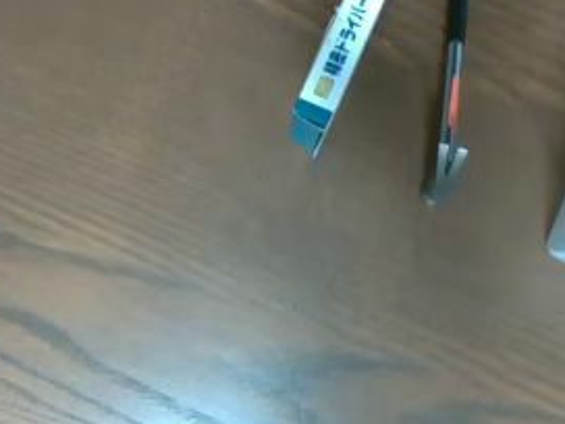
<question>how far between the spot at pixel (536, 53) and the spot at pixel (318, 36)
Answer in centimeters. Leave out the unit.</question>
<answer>14.8</answer>
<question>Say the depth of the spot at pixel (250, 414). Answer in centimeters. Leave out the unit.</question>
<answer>41.9</answer>
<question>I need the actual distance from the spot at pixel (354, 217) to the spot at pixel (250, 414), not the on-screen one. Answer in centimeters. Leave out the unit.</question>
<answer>13.5</answer>
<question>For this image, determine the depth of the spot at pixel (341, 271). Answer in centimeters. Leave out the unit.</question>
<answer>42.6</answer>
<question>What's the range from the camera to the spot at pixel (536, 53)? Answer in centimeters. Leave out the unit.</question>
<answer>43.8</answer>
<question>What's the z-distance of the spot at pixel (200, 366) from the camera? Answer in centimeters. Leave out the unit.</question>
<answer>42.3</answer>
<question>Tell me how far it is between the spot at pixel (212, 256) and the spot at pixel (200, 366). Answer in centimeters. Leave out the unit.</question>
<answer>6.6</answer>
